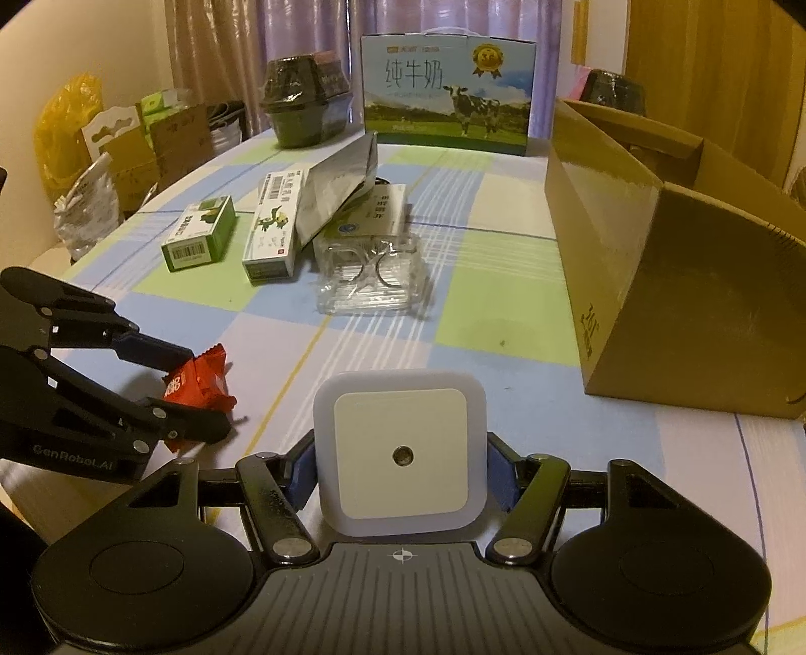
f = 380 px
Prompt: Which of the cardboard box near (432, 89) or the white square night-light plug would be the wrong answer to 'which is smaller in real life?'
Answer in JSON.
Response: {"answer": "the cardboard box"}

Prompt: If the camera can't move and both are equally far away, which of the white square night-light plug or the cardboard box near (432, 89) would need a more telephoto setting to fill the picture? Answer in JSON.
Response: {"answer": "the white square night-light plug"}

